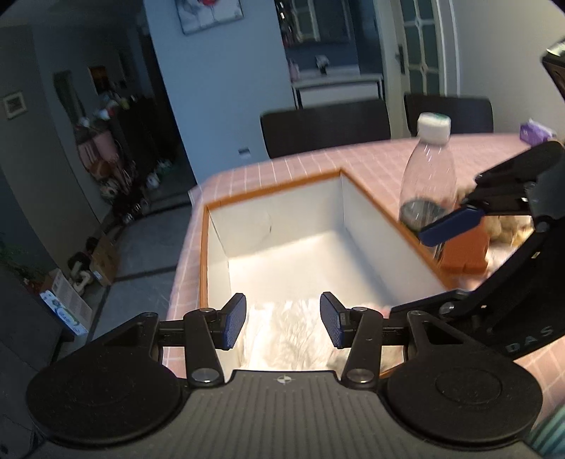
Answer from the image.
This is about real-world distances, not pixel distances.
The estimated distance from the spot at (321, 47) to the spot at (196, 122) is 1.4m.
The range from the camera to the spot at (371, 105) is 0.7m.
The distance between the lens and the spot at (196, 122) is 1.8m.
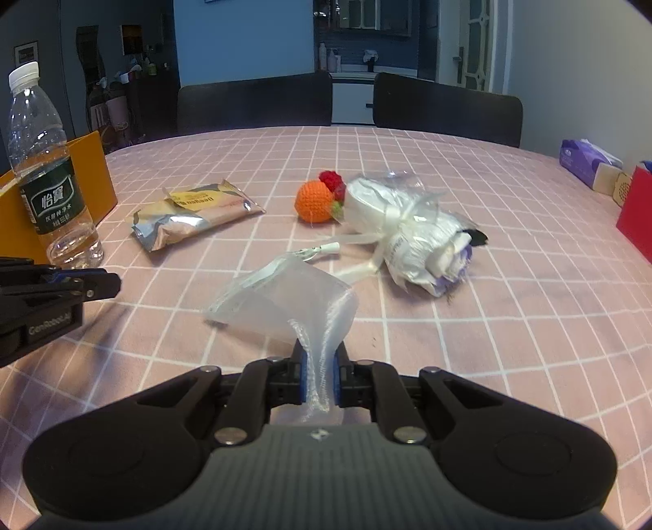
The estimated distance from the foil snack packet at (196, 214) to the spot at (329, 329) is 0.2m.
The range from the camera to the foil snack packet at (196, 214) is 0.3m.
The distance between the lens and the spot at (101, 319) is 0.2m.
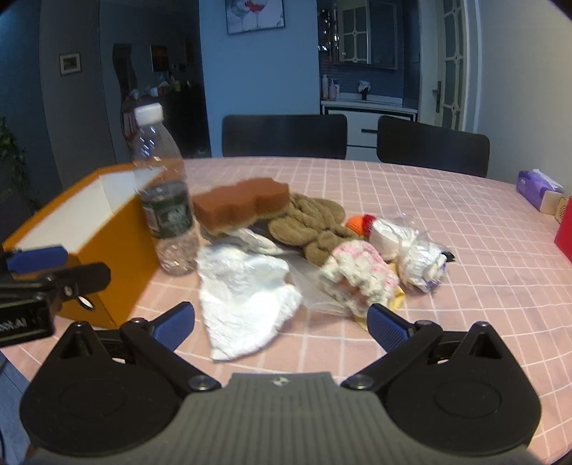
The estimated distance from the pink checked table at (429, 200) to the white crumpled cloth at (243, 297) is 0.5m.
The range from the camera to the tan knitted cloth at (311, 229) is 0.3m.
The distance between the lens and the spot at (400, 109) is 1.8m.
